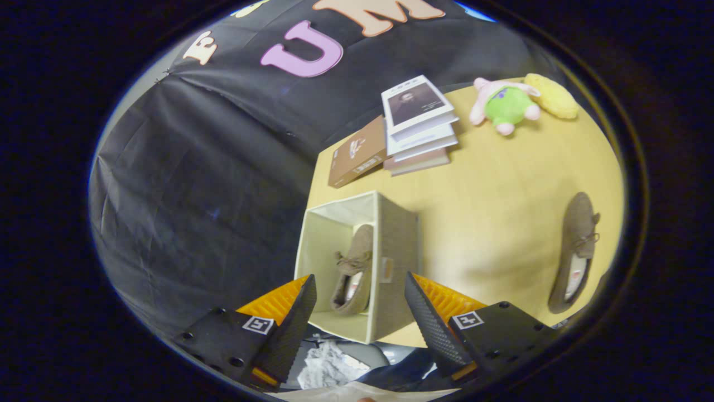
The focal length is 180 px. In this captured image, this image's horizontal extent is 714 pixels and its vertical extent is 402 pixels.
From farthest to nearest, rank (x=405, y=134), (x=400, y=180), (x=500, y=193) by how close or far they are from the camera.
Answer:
(x=400, y=180) → (x=405, y=134) → (x=500, y=193)

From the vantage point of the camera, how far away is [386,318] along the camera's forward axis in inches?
8.72

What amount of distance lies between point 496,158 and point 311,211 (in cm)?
45.4

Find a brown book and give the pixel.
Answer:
(357,152)

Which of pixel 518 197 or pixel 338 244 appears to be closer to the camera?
pixel 518 197

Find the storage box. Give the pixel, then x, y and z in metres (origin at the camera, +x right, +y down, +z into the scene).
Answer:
(397, 245), at (0.058, 0.073, 0.297)

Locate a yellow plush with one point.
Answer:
(551, 96)

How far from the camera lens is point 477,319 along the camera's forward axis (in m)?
0.059

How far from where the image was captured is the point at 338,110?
0.771m

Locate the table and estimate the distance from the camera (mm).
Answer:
(491, 195), 310 mm

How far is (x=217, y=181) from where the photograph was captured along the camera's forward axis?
0.586 metres

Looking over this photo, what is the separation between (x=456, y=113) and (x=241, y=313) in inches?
25.57

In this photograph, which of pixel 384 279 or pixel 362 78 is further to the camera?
pixel 362 78

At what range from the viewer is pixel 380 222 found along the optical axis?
275 millimetres

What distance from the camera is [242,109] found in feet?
2.155

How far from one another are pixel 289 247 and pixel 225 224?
327mm

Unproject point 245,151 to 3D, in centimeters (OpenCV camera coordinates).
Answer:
(-55.5, -31.0, 70.0)

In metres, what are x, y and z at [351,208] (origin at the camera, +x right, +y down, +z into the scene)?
(-0.024, 0.001, 0.375)

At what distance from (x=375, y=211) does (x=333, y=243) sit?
0.718ft

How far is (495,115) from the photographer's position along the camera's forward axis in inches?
10.77

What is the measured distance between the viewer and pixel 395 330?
0.231 meters
